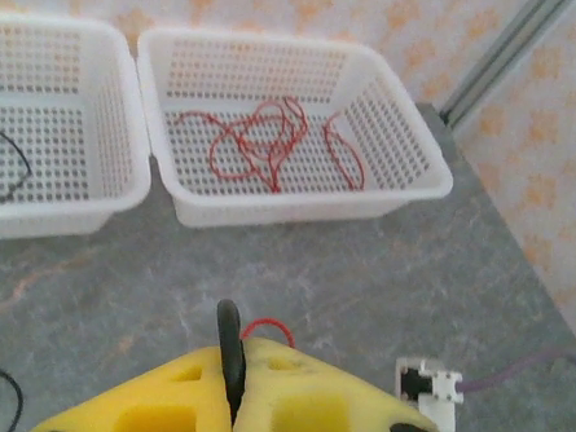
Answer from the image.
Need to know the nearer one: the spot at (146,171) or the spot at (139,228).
The spot at (146,171).
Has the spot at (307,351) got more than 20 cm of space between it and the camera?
Yes.
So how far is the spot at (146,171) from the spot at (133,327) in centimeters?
15.2 cm.
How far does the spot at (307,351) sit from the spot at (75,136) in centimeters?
35.8 cm.
